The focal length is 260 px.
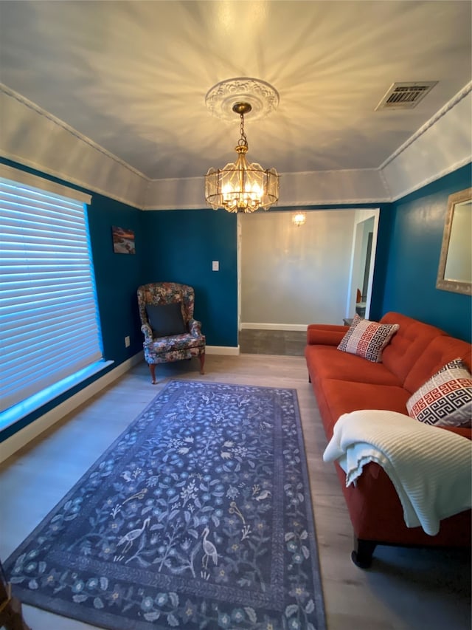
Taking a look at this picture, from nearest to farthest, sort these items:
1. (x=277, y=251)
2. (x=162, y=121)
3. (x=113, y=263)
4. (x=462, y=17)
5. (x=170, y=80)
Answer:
(x=462, y=17), (x=170, y=80), (x=162, y=121), (x=113, y=263), (x=277, y=251)

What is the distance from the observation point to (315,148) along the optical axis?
2500 mm

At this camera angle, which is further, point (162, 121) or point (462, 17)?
point (162, 121)

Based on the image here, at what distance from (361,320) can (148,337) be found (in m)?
2.37

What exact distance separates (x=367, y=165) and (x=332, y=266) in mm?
2141

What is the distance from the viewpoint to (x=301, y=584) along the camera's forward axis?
116 centimetres

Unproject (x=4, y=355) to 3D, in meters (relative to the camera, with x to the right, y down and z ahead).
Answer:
(-1.68, 0.29, 1.90)

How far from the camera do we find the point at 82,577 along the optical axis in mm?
1187

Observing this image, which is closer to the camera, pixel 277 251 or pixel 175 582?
pixel 175 582

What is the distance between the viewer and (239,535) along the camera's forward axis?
1.36 m

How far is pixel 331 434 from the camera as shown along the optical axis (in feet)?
5.41

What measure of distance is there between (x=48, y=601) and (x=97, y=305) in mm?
2328

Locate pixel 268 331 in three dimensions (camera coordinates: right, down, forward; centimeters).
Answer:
(64, 33, 512)

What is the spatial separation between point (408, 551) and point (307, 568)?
526mm

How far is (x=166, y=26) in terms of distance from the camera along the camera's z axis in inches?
47.1

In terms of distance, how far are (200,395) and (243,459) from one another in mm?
980

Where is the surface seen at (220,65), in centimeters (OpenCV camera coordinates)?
(-8, -135, 142)

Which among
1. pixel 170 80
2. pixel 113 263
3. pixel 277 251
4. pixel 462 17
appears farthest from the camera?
pixel 277 251

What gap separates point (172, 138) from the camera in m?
2.30

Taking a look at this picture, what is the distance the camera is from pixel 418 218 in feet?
8.57

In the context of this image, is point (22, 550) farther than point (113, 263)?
No

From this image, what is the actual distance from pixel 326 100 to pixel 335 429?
2.03 metres

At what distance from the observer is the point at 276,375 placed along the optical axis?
10.6 ft
